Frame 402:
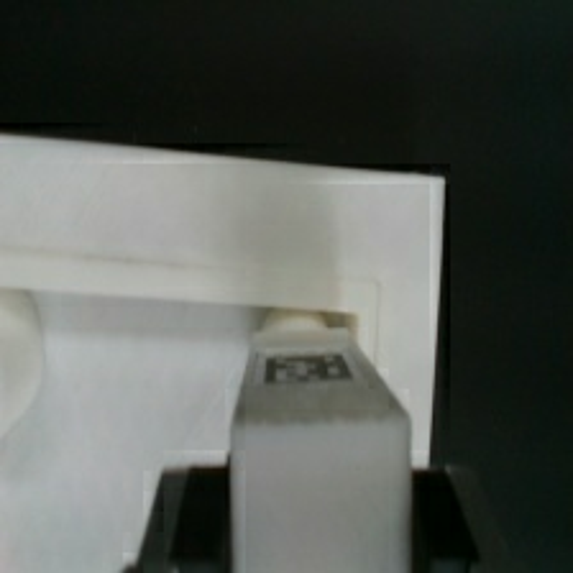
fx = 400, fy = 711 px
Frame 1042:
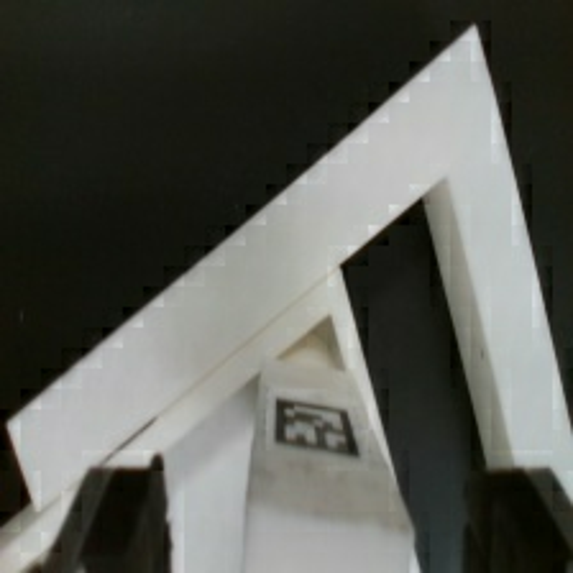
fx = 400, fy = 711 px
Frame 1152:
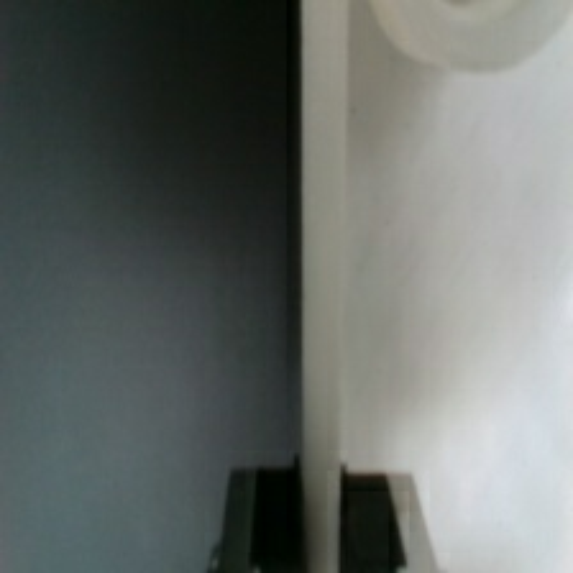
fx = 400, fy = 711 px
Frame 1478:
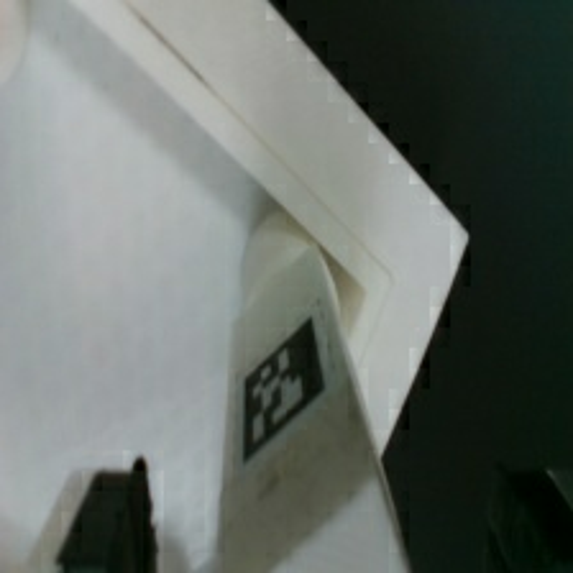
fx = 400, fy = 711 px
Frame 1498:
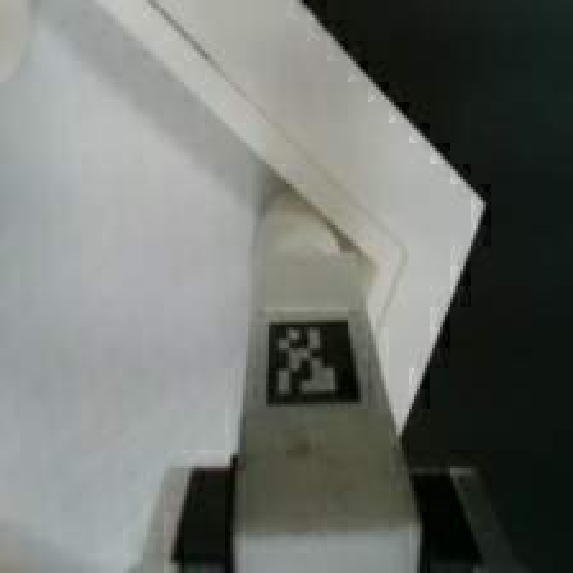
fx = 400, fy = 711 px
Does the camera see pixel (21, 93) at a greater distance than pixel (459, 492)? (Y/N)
Y
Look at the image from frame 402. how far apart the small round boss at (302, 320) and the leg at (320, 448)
0.076 m
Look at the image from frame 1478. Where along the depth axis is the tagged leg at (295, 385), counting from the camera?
0.093 m
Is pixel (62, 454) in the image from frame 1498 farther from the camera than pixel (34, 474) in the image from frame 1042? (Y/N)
Y
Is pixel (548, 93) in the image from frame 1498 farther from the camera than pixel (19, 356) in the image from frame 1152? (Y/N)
Y
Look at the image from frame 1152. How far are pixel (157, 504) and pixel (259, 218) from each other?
0.055 m
